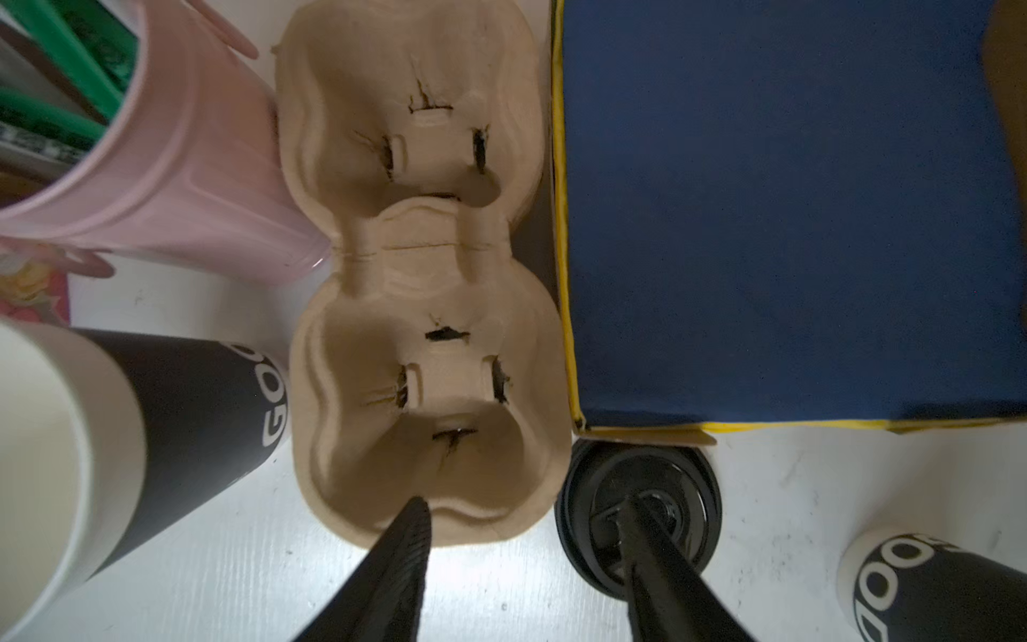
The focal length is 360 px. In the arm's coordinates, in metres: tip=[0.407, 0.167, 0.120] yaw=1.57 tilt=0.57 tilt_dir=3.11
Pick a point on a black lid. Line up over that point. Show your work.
Black lid: pixel (615, 471)
Spot straight below the gripper: (519, 457)
Offset right in the picture ≈ 0.049 m
Offset up in the picture ≈ -0.017 m
Picture right, in the arm's axes = (cos(yaw), sin(yaw)) = (cos(1.57), sin(1.57)) = (0.001, 1.000)
Picture up, in the arm's axes = (-sin(yaw), cos(yaw)) = (-1.000, 0.001)
Move = offset right · picture right + offset up · picture up = 0.049 · (0.001, 1.000) + (-0.017) · (-1.000, 0.001) = (0.017, 0.049) m
Goal = tip + move = (0.407, 0.167) + (0.017, 0.049) = (0.424, 0.216) m
Distance to move = √(0.017² + 0.049²) = 0.052 m
Lined up to begin with (within 0.02 m)? 0.052 ≥ 0.02, so no
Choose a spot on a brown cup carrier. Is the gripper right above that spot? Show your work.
Brown cup carrier: pixel (429, 380)
Spot straight below the gripper: (519, 457)
Offset right in the picture ≈ -0.044 m
Offset up in the picture ≈ 0.027 m
Picture right, in the arm's axes = (cos(yaw), sin(yaw)) = (cos(1.57), sin(1.57)) = (0.001, 1.000)
Picture up, in the arm's axes = (-sin(yaw), cos(yaw)) = (-1.000, 0.001)
Move = offset right · picture right + offset up · picture up = -0.044 · (0.001, 1.000) + 0.027 · (-1.000, 0.001) = (-0.027, -0.044) m
Goal = tip + move = (0.407, 0.167) + (-0.027, -0.044) = (0.380, 0.123) m
Distance to move = √((-0.027)² + (-0.044)²) = 0.052 m
Lined up (within 0.02 m)? 0.052 ≥ 0.02, so no
